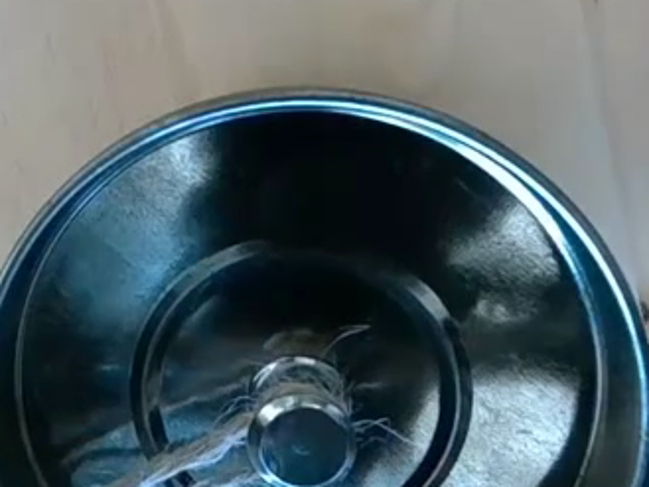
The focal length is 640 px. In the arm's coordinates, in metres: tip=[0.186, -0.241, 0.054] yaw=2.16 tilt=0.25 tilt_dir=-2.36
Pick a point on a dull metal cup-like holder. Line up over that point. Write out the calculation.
Dull metal cup-like holder: pixel (310, 367)
Where the gripper would land: (292, 349)
Error right in the picture ~ 0.002 m
Error up in the picture ~ 0.006 m (as if seen from straight overhead; perspective puts the point's pixel below the landing spot)
Picture right, in the arm's axes = (cos(yaw), sin(yaw)) = (cos(2.16), sin(2.16)) = (-0.556, 0.831)
Picture up, in the arm's axes = (-sin(yaw), cos(yaw)) = (-0.831, -0.556)
Move = error right * picture right + error up * picture up = 0.002 * (-0.556, 0.831) + 0.006 * (-0.831, -0.556) = (-0.006, -0.002) m
New position = tip + move = (0.186, -0.241) + (-0.006, -0.002) = (0.180, -0.243) m
Length of the move = sqrt((-0.006)**2 + (-0.002)**2) = 0.006 m
Lined up before moving (within 0.02 m)? 0.006 < 0.02, so yes
